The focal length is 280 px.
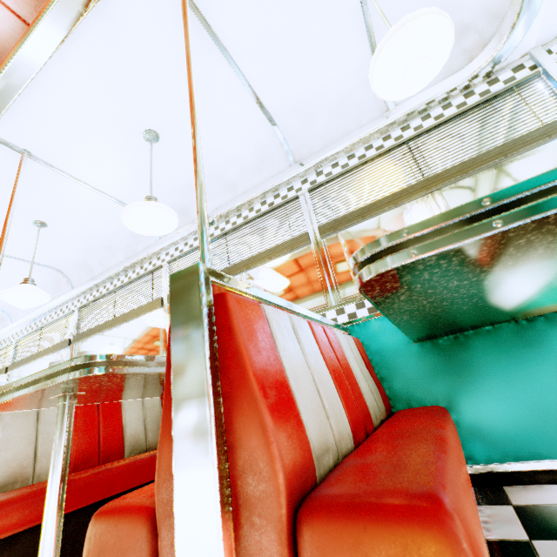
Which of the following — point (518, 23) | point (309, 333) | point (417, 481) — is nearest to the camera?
point (417, 481)

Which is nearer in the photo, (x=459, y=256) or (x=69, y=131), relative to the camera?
(x=459, y=256)

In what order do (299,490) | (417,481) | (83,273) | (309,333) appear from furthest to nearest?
(83,273)
(309,333)
(299,490)
(417,481)

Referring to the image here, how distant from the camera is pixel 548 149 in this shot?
1.94 m

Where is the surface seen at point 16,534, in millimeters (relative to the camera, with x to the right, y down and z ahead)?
(-1299, 1274, 1384)

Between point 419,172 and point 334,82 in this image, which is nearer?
point 419,172

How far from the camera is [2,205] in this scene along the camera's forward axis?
3.05m

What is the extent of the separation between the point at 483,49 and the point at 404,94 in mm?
1259

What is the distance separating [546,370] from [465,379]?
1.35ft

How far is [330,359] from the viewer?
1300 mm

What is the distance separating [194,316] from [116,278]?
3.87 meters

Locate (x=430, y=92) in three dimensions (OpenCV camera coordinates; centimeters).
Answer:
(126, -154, 231)

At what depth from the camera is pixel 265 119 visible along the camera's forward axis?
8.78 feet

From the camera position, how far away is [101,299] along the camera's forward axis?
4172 millimetres

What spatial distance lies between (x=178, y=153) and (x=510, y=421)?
11.2 ft

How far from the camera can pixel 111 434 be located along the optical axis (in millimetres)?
2203

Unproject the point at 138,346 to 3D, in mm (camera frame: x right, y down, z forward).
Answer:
(-1745, 853, 3479)

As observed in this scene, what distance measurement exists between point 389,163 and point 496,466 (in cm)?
231

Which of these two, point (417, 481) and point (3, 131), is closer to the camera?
point (417, 481)

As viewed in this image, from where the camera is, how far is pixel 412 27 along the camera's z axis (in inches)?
50.9

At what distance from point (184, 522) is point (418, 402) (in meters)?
1.71

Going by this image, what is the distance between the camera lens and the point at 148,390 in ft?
5.49

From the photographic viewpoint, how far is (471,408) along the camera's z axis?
5.69ft
